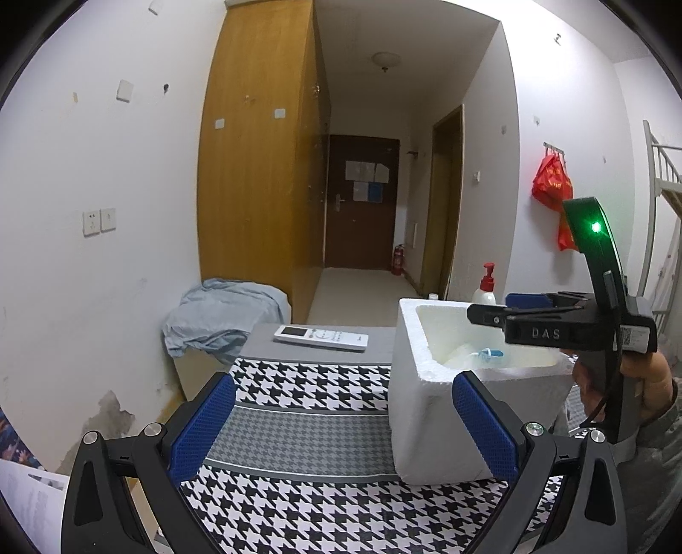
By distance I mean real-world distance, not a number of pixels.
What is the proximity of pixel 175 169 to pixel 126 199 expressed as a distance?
1.268 feet

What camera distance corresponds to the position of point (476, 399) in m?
0.085

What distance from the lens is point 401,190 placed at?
3638 mm

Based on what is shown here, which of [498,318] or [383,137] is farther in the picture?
[383,137]

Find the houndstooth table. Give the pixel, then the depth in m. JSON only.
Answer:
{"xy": [307, 383], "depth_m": 0.411}

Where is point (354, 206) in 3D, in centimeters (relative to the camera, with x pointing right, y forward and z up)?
(16.9, 373.4, 133.8)

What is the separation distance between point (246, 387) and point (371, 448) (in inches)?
8.53

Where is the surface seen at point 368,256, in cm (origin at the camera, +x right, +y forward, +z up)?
(39.1, 399.6, 62.1)

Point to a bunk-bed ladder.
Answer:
(663,179)

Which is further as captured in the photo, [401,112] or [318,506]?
[401,112]

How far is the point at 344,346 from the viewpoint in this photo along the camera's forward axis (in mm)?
509

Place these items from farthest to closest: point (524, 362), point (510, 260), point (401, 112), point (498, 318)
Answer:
point (401, 112) > point (510, 260) > point (524, 362) > point (498, 318)

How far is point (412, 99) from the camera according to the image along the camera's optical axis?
2724mm

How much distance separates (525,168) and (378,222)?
9.121 feet

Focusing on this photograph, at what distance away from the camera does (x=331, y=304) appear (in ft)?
8.901

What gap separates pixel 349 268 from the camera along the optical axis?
406.7 cm

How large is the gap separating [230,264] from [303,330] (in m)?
1.091

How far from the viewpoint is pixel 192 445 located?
6.6 centimetres

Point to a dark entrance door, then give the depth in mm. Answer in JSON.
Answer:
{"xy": [362, 200], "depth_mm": 3703}

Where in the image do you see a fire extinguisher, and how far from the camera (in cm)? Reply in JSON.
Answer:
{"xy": [398, 259], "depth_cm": 382.8}

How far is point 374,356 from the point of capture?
1.624ft

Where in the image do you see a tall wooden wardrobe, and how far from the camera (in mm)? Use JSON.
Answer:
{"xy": [255, 162], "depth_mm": 1231}
